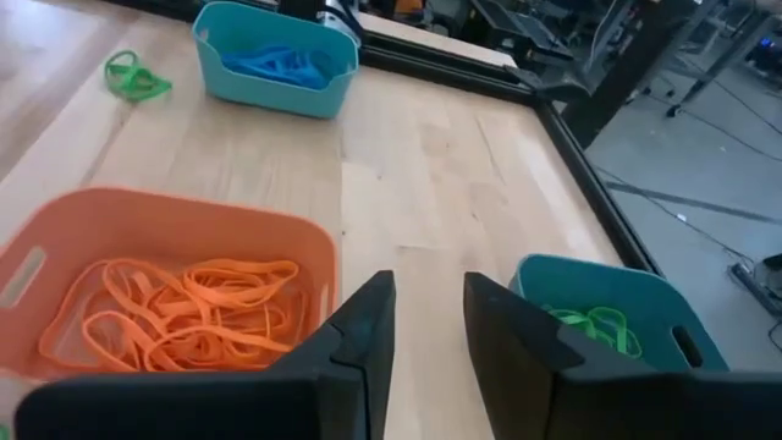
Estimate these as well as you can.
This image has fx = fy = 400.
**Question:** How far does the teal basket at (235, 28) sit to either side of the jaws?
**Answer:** Best guess: 0.177 meters to the left.

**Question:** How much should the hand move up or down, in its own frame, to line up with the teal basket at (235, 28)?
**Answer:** The gripper's vertical error to the teal basket at (235, 28), expressed in its own frame, is 0.100 meters up.

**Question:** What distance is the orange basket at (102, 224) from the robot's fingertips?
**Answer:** Something like 0.210 meters.

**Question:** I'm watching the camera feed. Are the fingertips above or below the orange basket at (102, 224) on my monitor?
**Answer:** In the shot, the fingertips are below the orange basket at (102, 224).

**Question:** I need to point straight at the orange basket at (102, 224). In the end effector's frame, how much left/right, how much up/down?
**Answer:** It's 0.176 meters to the left and 0.024 meters down.

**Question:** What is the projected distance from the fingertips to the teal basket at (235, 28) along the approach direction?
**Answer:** About 0.363 meters along the axis.

